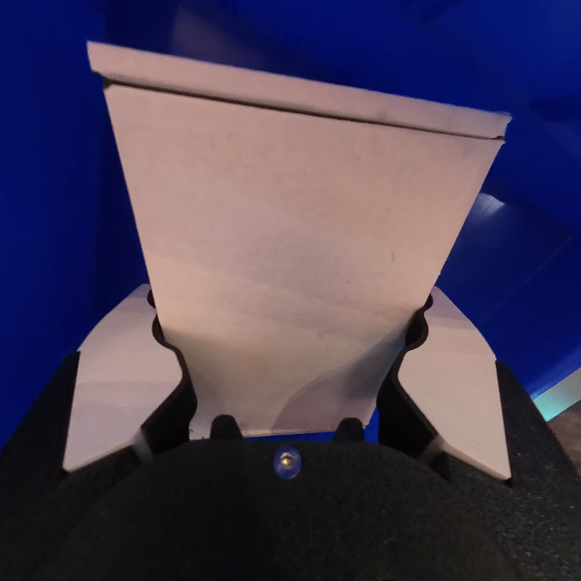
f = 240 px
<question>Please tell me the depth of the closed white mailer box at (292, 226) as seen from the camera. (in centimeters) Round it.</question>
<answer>About 8 centimeters</answer>
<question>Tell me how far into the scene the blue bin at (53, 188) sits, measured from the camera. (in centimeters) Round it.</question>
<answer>About 9 centimeters</answer>
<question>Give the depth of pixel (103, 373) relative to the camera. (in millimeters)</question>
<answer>About 71 millimeters</answer>
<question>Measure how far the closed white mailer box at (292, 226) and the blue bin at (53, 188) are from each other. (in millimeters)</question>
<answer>About 88 millimeters</answer>
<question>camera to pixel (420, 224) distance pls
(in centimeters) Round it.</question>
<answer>About 8 centimeters</answer>
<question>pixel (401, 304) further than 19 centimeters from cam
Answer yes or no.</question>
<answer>No</answer>
